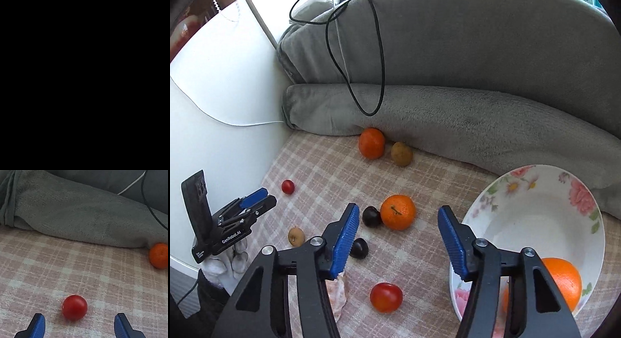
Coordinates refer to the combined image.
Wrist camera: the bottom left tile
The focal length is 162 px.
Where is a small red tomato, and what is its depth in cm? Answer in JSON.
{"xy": [74, 307], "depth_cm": 15.0}
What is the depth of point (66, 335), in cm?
14.5
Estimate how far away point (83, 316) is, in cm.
15.8
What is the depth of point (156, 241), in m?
0.240
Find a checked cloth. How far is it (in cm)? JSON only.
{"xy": [20, 269], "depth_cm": 18.8}
